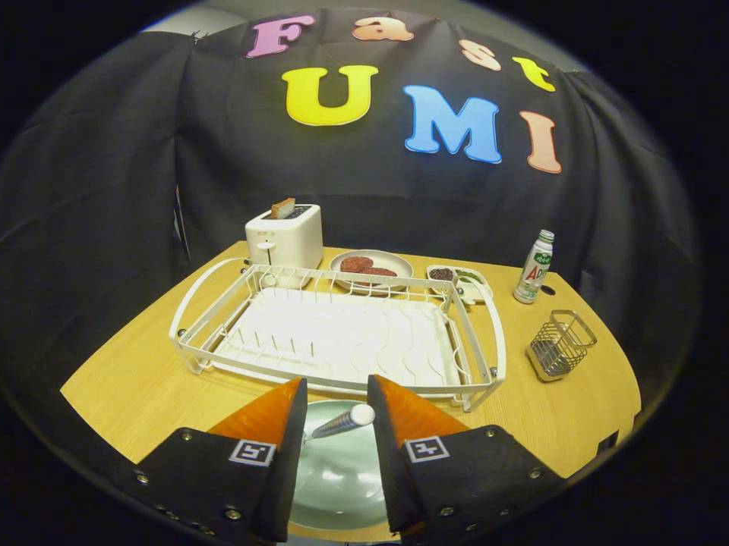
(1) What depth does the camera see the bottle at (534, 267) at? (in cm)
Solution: Around 46.6 cm.
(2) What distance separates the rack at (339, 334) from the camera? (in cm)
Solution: Around 37.8 cm.
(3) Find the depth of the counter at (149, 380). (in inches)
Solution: Around 8.7 in.
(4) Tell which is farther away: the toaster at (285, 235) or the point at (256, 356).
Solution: The toaster at (285, 235).
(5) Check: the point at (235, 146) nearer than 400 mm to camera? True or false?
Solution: False.
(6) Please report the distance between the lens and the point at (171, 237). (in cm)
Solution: Around 74.2 cm.
